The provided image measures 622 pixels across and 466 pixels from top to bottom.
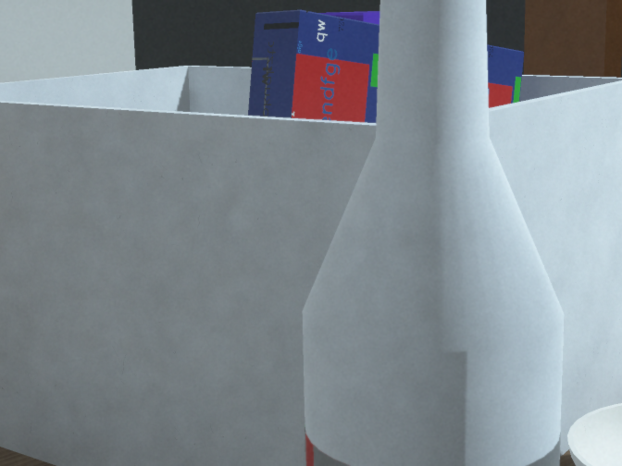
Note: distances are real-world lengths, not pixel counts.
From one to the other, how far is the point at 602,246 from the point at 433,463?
0.42 meters

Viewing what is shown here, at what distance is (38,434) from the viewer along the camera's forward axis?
66.4 cm

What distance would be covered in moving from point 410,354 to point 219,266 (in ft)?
0.91

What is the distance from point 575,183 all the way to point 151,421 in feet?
0.91

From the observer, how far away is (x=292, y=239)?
1.706ft

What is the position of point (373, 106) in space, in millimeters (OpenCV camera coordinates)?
(37, -74, 634)

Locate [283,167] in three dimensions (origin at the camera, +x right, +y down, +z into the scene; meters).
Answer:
(-0.013, -0.031, 0.515)

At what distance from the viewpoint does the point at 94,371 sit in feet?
2.04

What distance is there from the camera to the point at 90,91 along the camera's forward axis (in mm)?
839

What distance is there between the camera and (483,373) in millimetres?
284

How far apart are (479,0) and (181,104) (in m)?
0.66

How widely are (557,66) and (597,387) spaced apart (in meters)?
2.30

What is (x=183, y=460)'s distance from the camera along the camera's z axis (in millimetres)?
593

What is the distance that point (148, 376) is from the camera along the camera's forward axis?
59.7 centimetres

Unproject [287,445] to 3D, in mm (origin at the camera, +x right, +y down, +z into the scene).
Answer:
(-12, 107, 547)

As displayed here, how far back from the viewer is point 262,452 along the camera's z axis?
558mm

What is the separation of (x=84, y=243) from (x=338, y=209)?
17.6cm

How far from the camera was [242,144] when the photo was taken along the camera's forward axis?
20.76 inches
